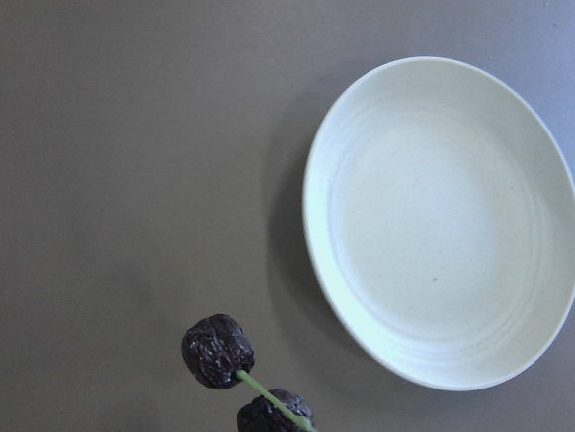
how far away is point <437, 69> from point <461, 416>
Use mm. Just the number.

217

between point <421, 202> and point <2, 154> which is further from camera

point <421, 202>

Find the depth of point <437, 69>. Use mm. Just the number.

291

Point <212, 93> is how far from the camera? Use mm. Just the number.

264

